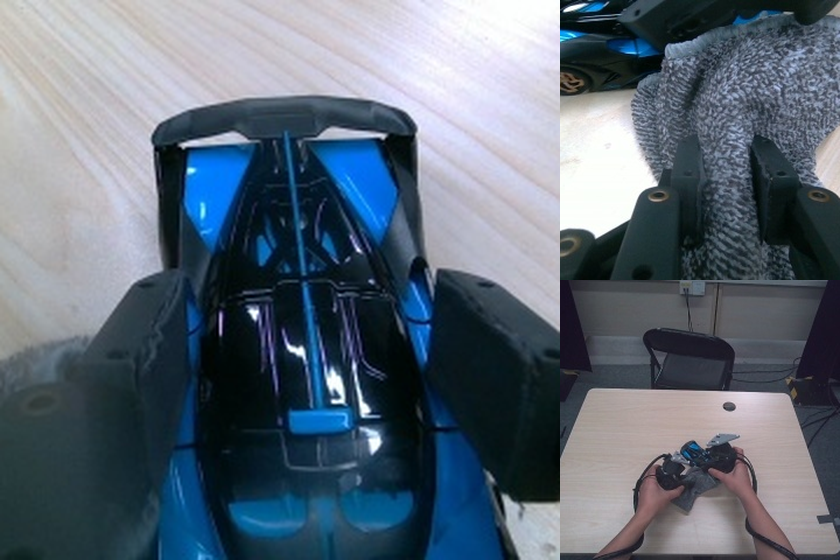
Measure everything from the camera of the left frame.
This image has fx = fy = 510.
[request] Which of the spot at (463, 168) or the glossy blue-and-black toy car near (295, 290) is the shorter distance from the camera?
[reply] The glossy blue-and-black toy car near (295, 290).
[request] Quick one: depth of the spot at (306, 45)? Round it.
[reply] 8 inches.
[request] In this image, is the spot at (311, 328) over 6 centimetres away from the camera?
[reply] Yes.
